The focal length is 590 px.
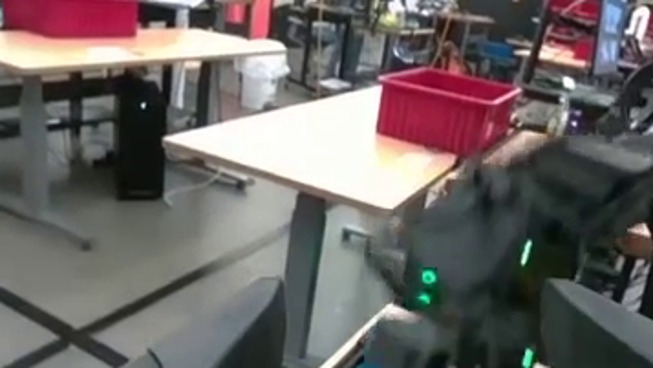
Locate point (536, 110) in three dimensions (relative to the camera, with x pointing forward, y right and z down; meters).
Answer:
(2.973, 1.078, -0.374)

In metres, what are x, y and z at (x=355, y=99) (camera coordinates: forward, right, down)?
(2.839, 0.144, -0.399)

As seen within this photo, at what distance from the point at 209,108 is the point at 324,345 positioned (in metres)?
2.200

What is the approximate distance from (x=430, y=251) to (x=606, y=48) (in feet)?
10.417

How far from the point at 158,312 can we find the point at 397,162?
1.232 m

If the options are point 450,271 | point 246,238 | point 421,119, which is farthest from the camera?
point 246,238

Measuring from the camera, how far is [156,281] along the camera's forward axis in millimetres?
2697

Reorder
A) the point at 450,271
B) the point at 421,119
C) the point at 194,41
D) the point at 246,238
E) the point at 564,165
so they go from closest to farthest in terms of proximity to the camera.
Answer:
the point at 450,271
the point at 564,165
the point at 421,119
the point at 246,238
the point at 194,41

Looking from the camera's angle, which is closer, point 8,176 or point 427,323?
point 427,323

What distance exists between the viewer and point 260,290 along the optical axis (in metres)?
0.098

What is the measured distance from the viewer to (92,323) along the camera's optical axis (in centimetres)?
233.1

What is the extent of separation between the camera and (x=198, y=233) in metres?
3.229

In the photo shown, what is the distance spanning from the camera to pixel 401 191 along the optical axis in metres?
1.673

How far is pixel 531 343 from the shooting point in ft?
1.135

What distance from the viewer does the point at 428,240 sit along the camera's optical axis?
343 mm

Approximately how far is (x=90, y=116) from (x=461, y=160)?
2719 mm

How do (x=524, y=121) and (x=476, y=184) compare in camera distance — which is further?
(x=524, y=121)

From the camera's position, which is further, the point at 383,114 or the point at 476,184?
the point at 383,114

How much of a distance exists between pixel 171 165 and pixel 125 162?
25.02 inches

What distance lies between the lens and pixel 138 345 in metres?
2.241

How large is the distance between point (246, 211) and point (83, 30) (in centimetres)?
129.6

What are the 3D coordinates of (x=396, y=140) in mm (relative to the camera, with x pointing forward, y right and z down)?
(2209, 263, -162)

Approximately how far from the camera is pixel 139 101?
346.9cm
